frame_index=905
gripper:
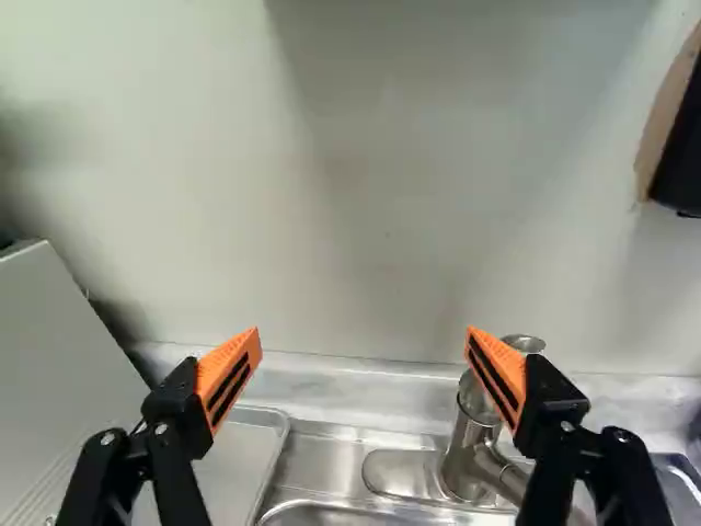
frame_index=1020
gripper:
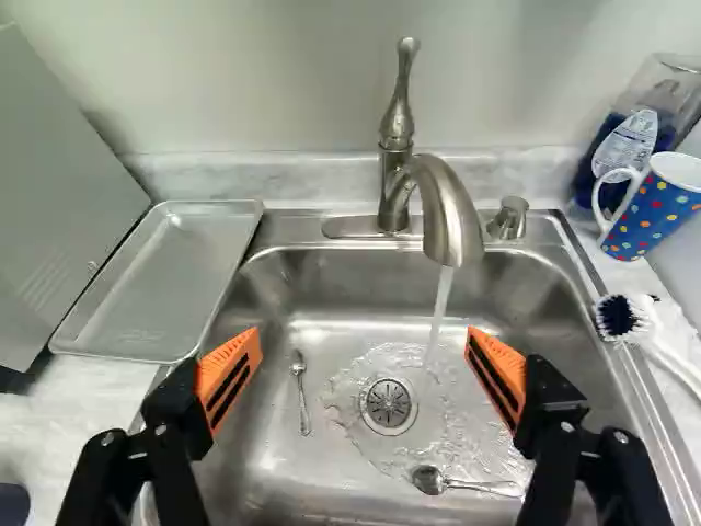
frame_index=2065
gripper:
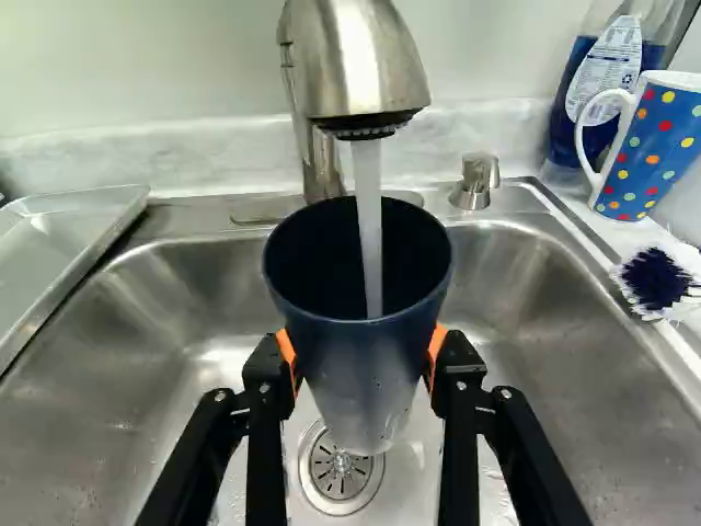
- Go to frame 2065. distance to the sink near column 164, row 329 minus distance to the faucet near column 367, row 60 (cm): 27.0
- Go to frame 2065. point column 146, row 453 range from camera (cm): 32.1
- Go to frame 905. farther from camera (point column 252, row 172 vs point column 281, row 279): point column 281, row 279
